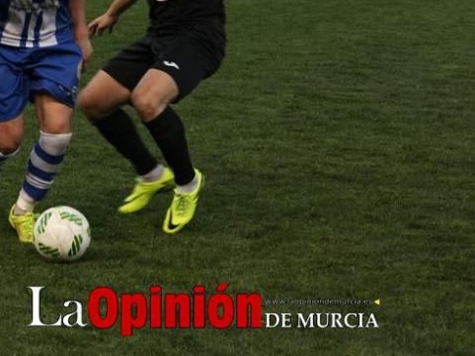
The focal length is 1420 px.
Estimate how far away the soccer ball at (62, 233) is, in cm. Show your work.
Edges: (33, 233), (91, 233)
True size ≈ 23.6 cm
Size in the image = 91 - 33 = 58 px
Distance from the camera = focal length × true size / size in the image = 1420 × 23.6 / 58 = 577.8 cm
